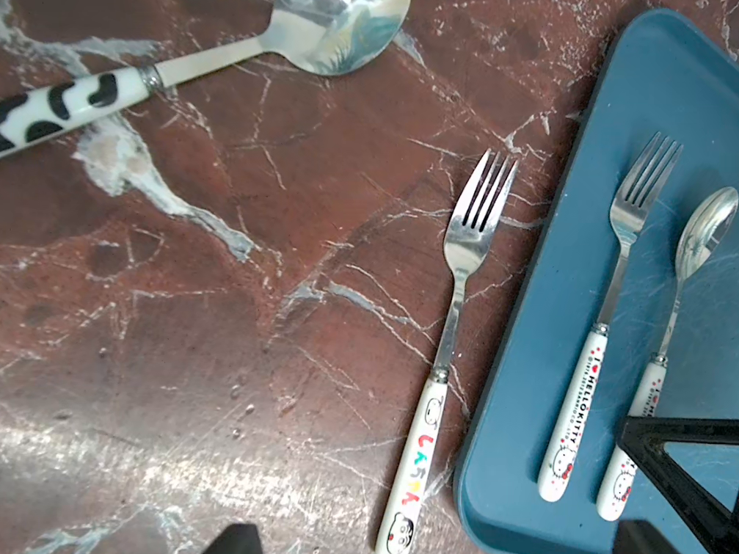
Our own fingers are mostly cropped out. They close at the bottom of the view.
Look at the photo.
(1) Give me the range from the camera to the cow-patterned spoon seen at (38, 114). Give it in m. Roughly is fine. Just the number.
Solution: 0.15
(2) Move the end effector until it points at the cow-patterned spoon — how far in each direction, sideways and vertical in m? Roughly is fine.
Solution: left by 0.12, then up by 0.06
